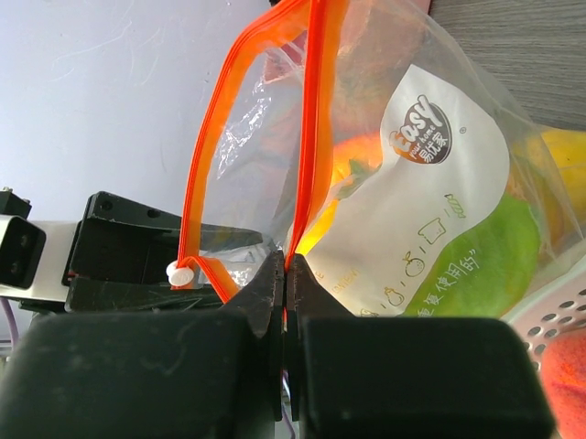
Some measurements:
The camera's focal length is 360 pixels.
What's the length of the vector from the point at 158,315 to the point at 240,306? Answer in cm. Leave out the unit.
5.5

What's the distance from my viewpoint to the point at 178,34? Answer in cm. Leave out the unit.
58.3

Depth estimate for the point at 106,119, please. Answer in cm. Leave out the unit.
60.1

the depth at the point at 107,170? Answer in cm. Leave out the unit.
63.7

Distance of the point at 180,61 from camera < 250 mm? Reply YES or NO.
NO

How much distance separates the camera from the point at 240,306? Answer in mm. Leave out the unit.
88

